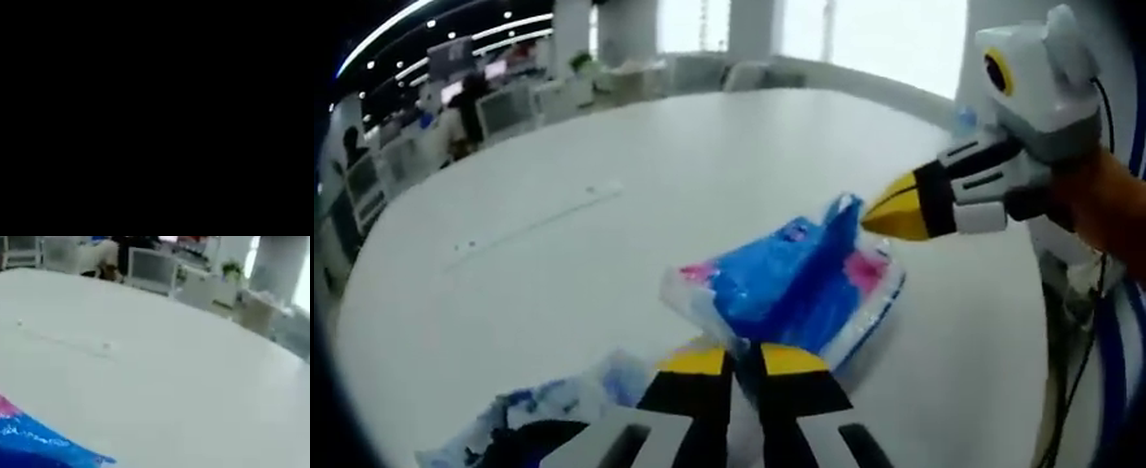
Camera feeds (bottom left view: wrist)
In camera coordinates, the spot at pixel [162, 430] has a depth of 28 centimeters.
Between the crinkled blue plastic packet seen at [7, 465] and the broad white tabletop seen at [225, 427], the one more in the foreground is the crinkled blue plastic packet.
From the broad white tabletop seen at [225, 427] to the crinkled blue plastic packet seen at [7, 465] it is 29 centimeters.
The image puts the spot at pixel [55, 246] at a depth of 227 centimeters.
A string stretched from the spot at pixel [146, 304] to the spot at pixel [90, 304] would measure 20 centimeters.
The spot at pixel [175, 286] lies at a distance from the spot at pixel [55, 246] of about 139 centimeters.
